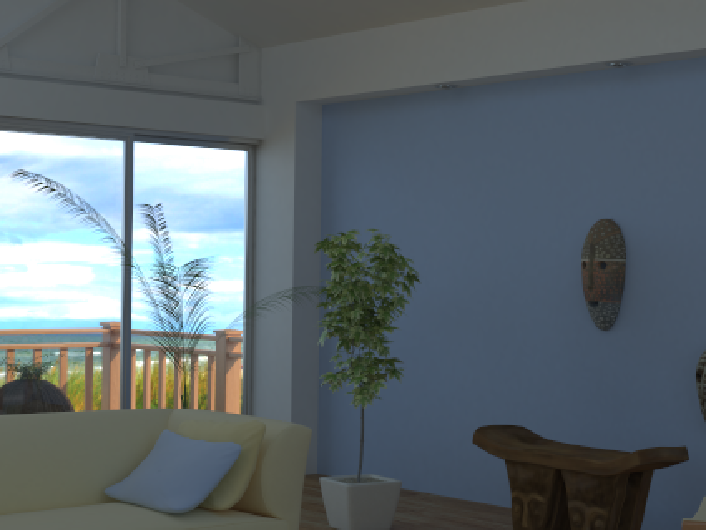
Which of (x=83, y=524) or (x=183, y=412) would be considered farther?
(x=183, y=412)

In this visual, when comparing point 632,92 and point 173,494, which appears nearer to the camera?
point 173,494

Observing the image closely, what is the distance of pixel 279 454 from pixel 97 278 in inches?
131

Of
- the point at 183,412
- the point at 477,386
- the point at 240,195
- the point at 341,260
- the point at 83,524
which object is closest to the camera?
the point at 83,524

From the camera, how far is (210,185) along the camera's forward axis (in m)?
8.83

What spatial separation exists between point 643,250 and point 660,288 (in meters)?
0.21

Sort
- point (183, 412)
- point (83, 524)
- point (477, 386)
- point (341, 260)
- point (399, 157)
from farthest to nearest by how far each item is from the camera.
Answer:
point (399, 157) → point (477, 386) → point (341, 260) → point (183, 412) → point (83, 524)

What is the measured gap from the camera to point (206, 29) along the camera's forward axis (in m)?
8.79

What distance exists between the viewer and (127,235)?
27.6 ft

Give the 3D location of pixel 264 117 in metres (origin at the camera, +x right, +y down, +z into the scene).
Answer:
(-0.53, -0.89, 8.92)

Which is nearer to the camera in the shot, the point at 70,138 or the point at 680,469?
the point at 680,469

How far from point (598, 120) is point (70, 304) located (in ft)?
10.1

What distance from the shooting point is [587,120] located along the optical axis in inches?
282

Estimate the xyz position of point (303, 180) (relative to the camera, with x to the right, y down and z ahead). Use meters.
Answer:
(-0.29, -0.50, 8.73)

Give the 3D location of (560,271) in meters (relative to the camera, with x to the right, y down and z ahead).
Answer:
(1.04, 0.03, 7.29)

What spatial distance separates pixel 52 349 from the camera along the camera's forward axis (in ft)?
26.7

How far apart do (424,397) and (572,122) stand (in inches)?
70.5

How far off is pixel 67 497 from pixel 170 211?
3.47m

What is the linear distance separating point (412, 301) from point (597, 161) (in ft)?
4.98

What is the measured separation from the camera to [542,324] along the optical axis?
24.2 feet

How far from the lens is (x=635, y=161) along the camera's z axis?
22.7 feet

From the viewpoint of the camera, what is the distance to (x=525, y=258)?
295 inches

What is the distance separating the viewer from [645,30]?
6641 millimetres
